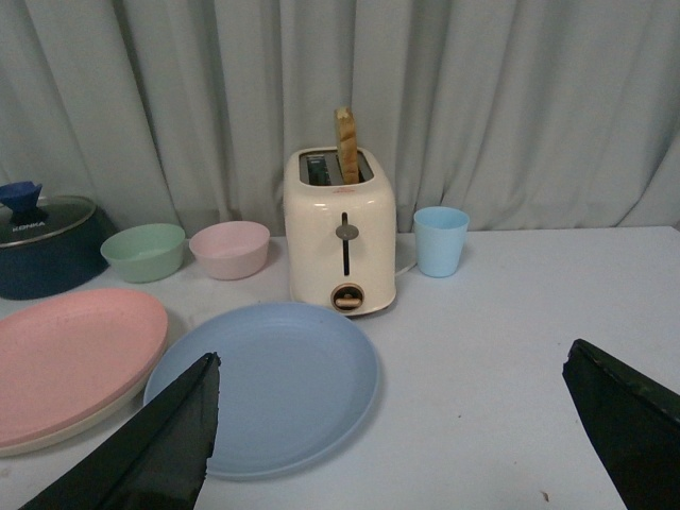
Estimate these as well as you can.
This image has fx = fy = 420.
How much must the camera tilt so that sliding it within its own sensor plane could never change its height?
60°
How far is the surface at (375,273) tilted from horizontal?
85°
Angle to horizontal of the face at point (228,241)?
53°
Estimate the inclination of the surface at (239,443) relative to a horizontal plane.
2°
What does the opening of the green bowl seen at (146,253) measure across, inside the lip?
11 cm
